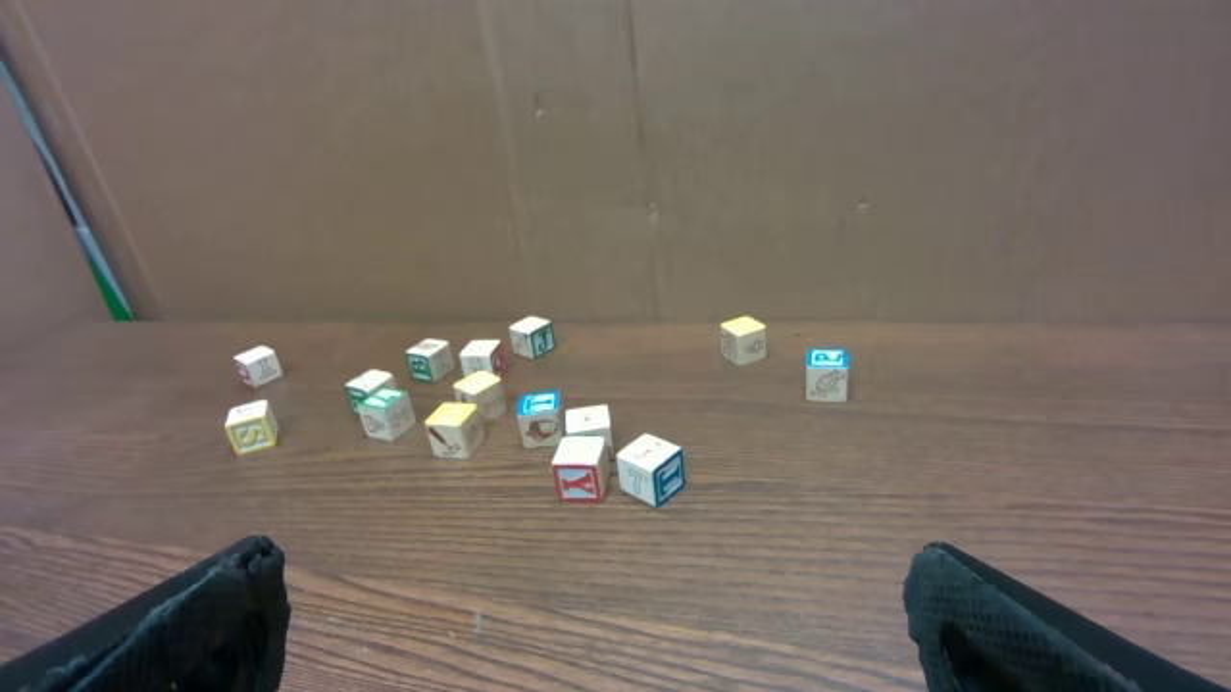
Query: For an arm entering from the right edge of the camera's view, which of the whitish cube at (251, 420) or the green-faced cube at (531, 333) is first in line?
A) the whitish cube
B) the green-faced cube
Result: B
Query: If the whitish cube at (251, 420) and the Y-printed cube at (651, 458) swapped places, on which side of the Y-printed cube at (651, 458) would the whitish cube at (251, 420) then be in the image, right or left?
A) left
B) right
Result: B
Query: In a depth visualization where nearer surfaces are drawn brighter, which would appear brighter, the Y-printed cube at (651, 458) or the green-faced cube at (531, 333)?
A) the green-faced cube
B) the Y-printed cube
Result: B
